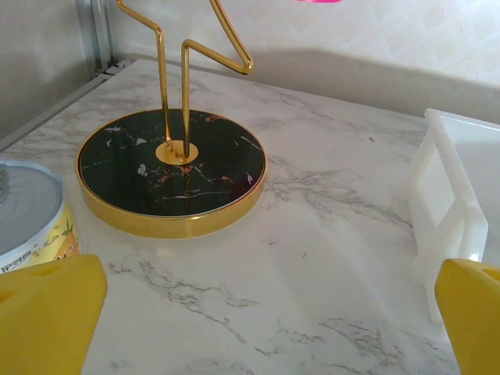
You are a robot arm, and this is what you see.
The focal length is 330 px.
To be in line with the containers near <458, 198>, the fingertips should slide 11 cm right.
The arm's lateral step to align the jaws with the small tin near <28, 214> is 12 cm left.
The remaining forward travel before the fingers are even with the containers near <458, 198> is 10 cm.
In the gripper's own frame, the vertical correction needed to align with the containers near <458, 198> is 4 cm down.
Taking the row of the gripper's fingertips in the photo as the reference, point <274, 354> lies below it.
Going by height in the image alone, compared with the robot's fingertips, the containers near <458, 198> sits higher.
